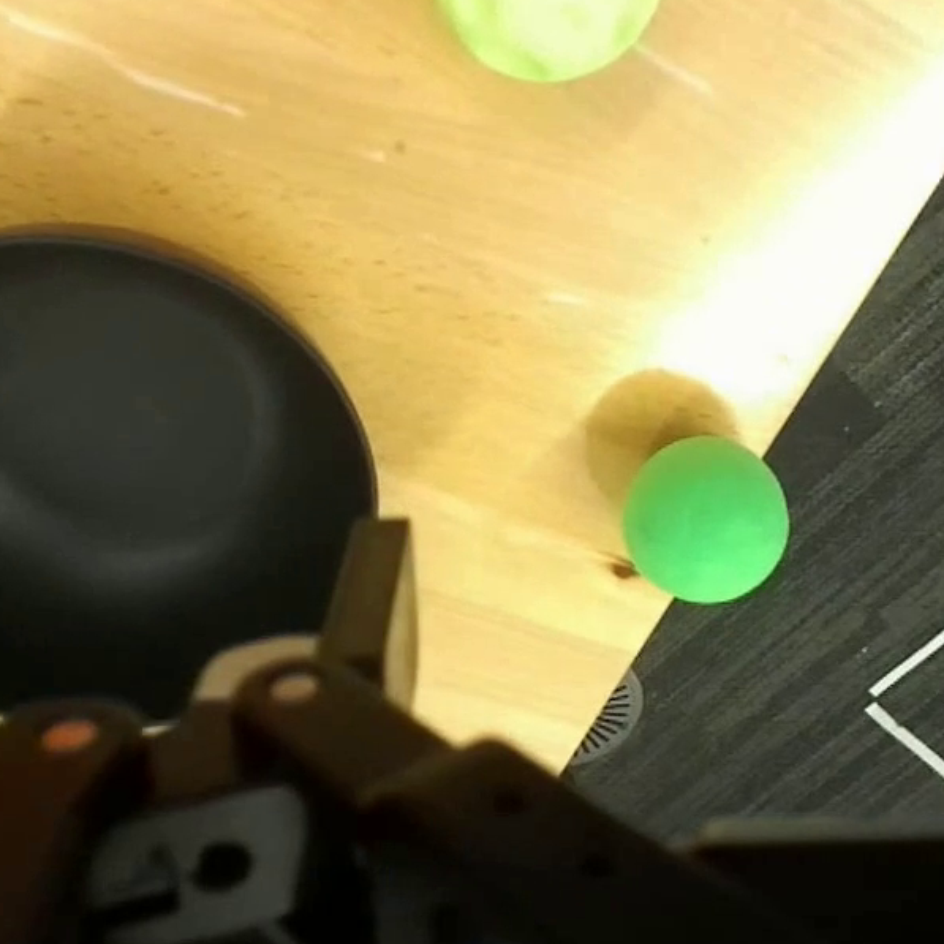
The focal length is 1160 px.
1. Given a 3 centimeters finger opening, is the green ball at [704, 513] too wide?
Yes
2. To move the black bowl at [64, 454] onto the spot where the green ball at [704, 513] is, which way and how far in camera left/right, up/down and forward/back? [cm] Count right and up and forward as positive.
(22.6, -2.0, 0.6)
